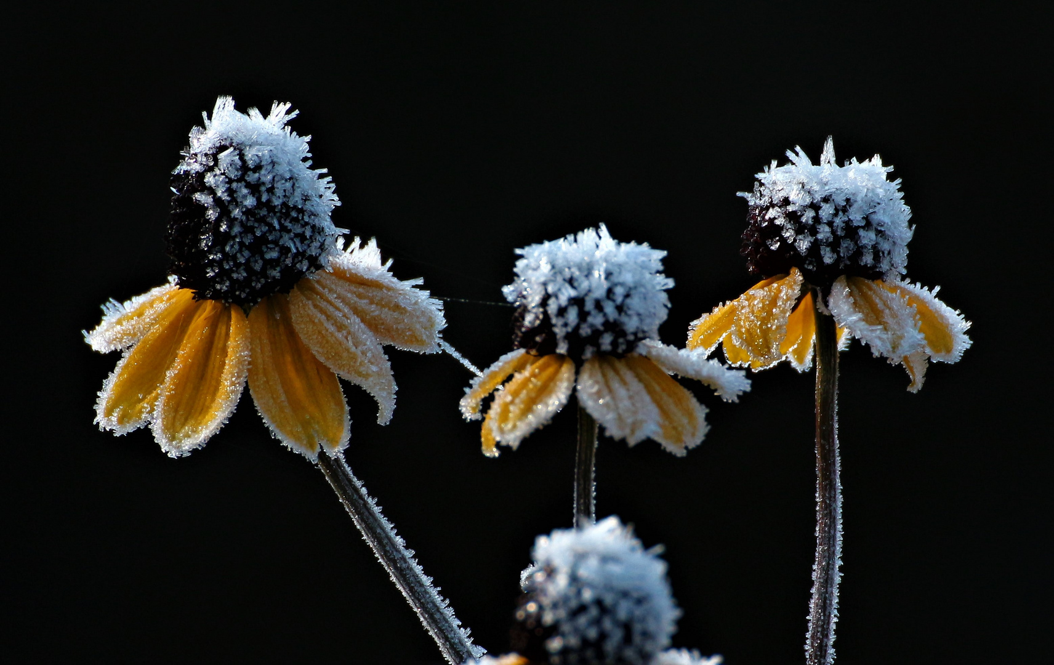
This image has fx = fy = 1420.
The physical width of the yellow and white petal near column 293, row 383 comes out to 7 mm.
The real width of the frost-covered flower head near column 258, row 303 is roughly 32 mm.
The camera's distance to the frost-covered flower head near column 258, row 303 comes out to 135 mm.
